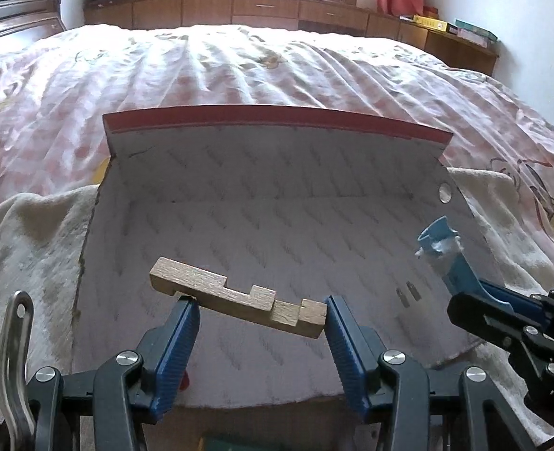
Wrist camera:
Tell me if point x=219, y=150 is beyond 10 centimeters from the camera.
yes
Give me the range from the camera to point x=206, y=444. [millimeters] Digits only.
123
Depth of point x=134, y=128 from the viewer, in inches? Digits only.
6.7
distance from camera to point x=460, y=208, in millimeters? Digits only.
218
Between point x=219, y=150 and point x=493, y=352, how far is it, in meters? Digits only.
0.284
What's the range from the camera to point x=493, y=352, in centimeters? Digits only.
18.4
